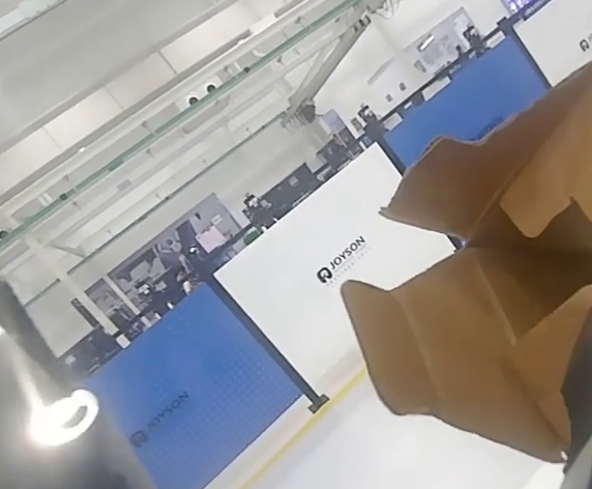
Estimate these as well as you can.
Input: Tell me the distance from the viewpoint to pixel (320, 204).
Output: 10.8 ft
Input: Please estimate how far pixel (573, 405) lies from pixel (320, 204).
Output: 10.5 ft
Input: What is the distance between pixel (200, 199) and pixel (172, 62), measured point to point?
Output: 5.0 ft
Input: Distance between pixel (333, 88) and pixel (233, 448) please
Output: 14.4 ft
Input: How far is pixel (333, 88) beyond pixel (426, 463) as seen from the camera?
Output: 13.6 ft
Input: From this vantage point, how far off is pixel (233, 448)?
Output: 10.2 ft
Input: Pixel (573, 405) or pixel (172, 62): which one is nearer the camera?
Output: pixel (573, 405)
